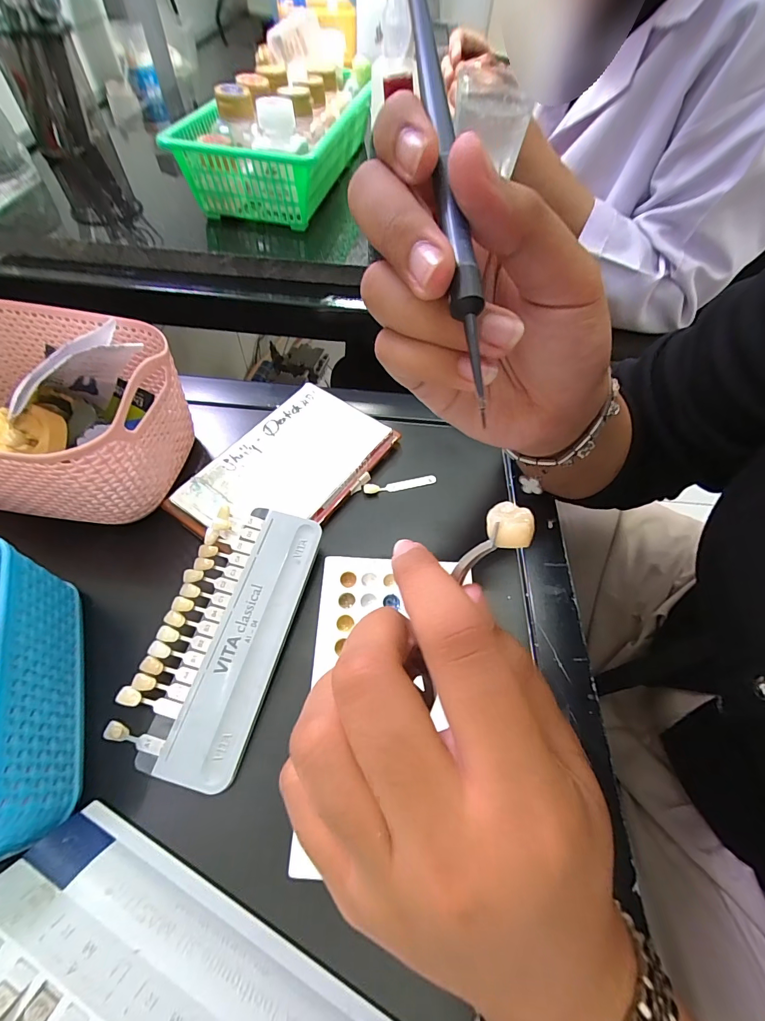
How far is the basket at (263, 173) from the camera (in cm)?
38.9
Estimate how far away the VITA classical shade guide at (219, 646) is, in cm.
22.0
